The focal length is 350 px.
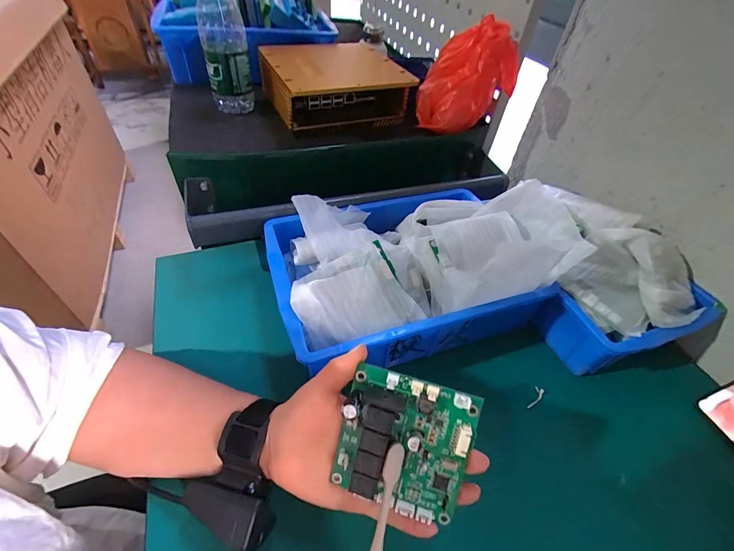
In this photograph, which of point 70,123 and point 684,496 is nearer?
point 684,496

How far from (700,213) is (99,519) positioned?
0.77 meters

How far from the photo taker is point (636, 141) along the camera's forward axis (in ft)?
1.41

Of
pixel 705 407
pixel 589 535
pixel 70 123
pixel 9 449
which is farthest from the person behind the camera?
pixel 70 123

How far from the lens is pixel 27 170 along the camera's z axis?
3.017 feet

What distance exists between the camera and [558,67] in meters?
0.50

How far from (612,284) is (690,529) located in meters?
0.22

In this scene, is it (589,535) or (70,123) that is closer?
(589,535)

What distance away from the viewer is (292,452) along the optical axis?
0.26m

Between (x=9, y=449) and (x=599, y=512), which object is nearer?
(x=9, y=449)

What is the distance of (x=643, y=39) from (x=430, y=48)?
34.0 centimetres

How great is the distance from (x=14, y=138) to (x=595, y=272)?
1.30 m

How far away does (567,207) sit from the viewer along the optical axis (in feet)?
1.39

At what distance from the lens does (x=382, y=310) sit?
1.063 feet

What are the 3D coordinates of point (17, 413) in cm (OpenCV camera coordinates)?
(-23.5, 9.3, 23.1)

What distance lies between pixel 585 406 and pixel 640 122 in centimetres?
34.3

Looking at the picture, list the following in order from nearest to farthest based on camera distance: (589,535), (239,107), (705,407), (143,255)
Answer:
(589,535) → (705,407) → (239,107) → (143,255)

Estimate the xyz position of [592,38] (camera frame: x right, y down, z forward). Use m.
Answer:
(0.291, -0.306, 0.447)

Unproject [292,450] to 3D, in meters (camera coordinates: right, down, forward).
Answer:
(-0.055, 0.130, 0.256)

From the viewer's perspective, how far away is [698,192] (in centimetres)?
38.4

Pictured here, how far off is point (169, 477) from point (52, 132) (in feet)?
4.22

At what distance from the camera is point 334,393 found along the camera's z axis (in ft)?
0.82

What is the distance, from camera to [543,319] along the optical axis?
0.41 m
